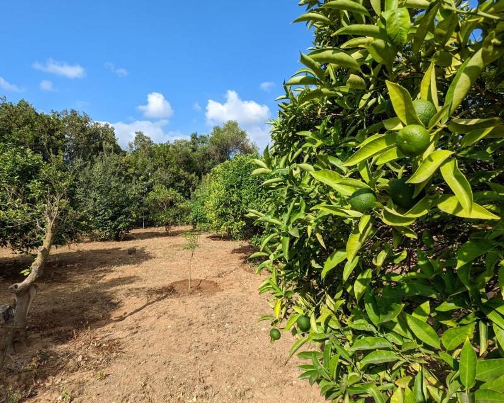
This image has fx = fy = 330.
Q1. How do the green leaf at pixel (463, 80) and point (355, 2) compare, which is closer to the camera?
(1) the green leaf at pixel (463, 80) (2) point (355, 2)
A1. (1) the green leaf at pixel (463, 80)

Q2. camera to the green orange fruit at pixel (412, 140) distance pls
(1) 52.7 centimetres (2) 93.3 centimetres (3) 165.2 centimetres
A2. (1) 52.7 centimetres

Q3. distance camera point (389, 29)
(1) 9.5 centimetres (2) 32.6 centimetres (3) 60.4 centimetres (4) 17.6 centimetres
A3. (3) 60.4 centimetres

